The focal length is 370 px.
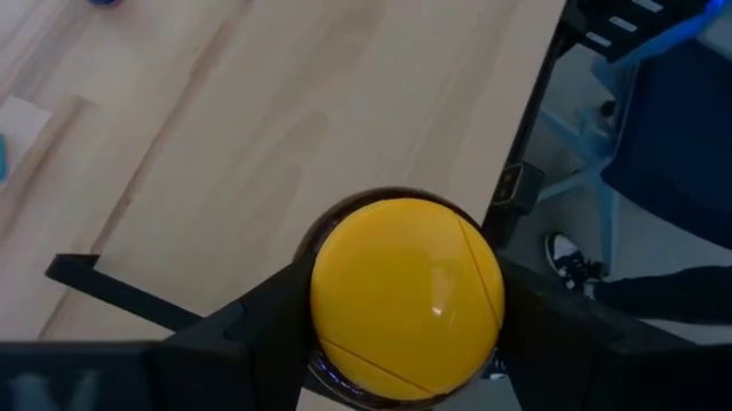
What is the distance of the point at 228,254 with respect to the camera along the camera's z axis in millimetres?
219

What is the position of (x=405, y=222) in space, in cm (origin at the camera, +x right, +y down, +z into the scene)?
(0.9, 0.3, 9.1)

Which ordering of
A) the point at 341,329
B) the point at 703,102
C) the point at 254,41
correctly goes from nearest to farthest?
the point at 341,329, the point at 254,41, the point at 703,102

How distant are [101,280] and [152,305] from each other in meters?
0.027

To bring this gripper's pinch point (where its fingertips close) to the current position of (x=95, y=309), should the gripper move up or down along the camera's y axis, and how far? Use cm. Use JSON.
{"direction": "down", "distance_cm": 7.3}

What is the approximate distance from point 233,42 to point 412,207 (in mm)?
204

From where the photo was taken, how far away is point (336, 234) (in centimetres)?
9.2

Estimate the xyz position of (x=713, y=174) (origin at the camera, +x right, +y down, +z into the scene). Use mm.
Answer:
(762, -77, 810)

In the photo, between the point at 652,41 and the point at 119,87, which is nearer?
the point at 119,87

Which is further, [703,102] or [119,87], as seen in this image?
[703,102]

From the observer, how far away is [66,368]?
0.033m

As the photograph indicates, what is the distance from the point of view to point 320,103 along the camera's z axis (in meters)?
0.242

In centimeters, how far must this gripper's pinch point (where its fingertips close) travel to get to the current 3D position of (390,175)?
13.9

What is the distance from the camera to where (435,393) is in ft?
0.273

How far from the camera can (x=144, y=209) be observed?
215 millimetres

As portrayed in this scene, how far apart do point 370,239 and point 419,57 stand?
207 millimetres

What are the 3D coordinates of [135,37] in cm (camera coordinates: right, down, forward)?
(-23.9, -17.6, 37.5)

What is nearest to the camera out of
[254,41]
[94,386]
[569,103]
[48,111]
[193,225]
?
[94,386]

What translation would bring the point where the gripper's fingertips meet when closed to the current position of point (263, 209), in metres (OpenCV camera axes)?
(-0.074, -0.019, 0.117)

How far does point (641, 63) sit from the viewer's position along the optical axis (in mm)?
827

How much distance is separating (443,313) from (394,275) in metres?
0.014

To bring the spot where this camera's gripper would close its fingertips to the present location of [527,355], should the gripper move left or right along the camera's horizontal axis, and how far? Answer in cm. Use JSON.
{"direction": "right", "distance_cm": 2.5}

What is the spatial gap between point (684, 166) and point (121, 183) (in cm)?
103.2

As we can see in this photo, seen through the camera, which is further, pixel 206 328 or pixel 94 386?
pixel 206 328

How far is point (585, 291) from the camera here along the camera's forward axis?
121.2 centimetres

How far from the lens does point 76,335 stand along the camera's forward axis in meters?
0.327

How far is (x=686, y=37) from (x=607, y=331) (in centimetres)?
75.1
